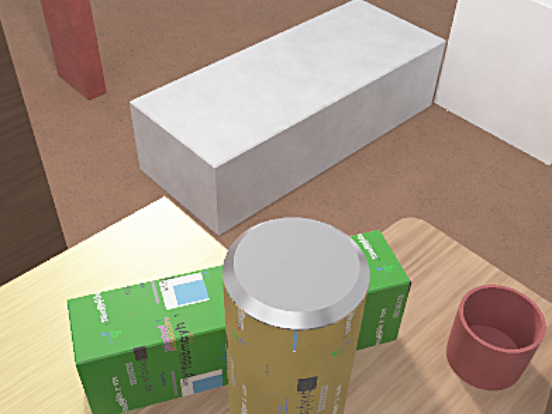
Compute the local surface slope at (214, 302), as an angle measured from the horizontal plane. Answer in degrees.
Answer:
0
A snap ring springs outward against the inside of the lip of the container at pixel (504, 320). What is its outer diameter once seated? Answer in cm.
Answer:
4.0
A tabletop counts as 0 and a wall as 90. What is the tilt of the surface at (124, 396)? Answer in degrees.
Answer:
90
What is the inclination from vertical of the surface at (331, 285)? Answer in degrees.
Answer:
90
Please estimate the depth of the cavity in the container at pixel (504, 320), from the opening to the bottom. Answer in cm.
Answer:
3.3
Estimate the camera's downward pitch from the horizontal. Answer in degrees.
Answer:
44
